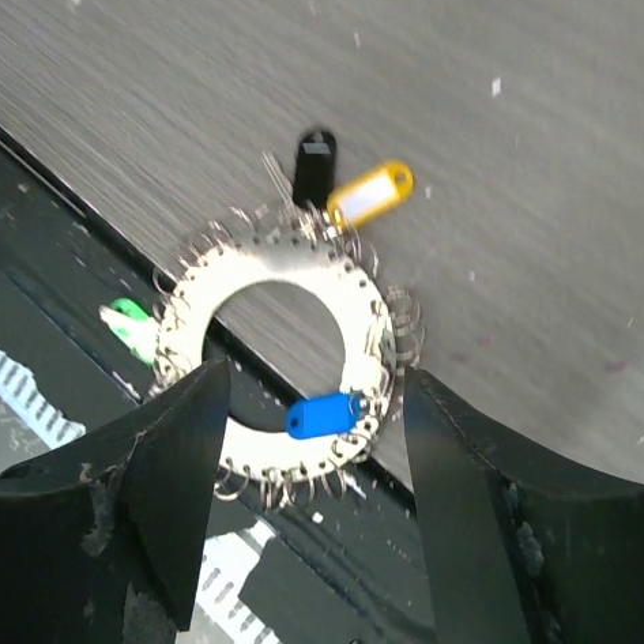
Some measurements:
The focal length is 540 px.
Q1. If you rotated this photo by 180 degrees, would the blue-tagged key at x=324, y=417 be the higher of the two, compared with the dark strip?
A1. yes

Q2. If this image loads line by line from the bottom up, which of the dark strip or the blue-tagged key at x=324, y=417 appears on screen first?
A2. the blue-tagged key

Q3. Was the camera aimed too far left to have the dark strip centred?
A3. no

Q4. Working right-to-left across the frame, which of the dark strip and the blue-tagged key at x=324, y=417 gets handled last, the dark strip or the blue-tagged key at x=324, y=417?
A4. the dark strip

